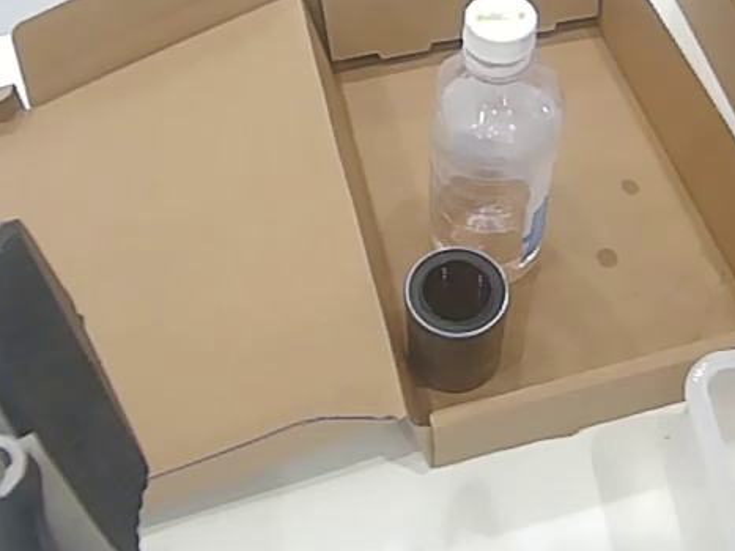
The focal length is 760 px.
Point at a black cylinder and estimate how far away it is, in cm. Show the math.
Position in the image: (458, 295)
Edge pixels: (408, 321), (504, 321)
Span in pixels = 504 - 408 = 96 px
True span ≈ 4.5 cm
Depth = focal length * true span / span in pixels = 760 * 4.5 / 96 = 35.6 cm
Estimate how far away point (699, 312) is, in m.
0.44
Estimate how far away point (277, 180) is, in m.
0.42
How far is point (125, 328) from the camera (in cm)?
40.0
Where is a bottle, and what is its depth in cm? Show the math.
Position in the image: (499, 110)
Edge pixels: (431, 125), (558, 141)
Span in pixels = sqrt((558 - 431)^2 + (141 - 125)^2) = 128 px
True span ≈ 5.9 cm
Depth = focal length * true span / span in pixels = 760 * 5.9 / 128 = 35.0 cm
